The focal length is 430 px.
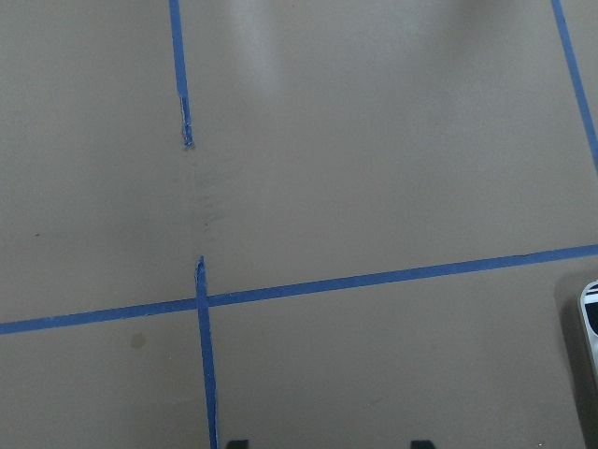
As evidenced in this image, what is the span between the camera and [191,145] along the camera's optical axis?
0.420 m

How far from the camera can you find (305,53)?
440mm

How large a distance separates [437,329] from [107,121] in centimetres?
37.0

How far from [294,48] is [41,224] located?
11.72 inches

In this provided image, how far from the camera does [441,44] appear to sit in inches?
17.58

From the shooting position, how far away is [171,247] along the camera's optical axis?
1.325 ft

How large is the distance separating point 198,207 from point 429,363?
256 millimetres

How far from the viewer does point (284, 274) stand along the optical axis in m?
0.403

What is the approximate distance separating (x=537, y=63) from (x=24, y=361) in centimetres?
57.0

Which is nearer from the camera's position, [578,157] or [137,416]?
[137,416]

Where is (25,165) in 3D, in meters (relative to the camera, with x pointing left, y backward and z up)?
(0.260, -0.412, 0.059)

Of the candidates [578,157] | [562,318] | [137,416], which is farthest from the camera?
[578,157]

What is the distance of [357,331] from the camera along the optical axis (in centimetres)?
39.6

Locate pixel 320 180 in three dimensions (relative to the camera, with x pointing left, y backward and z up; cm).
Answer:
(-2.0, -41.9, 4.5)

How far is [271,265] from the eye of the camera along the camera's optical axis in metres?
0.404

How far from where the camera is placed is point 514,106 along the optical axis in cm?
43.7

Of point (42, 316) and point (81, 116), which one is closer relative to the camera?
point (42, 316)

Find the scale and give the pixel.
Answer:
[589,324]
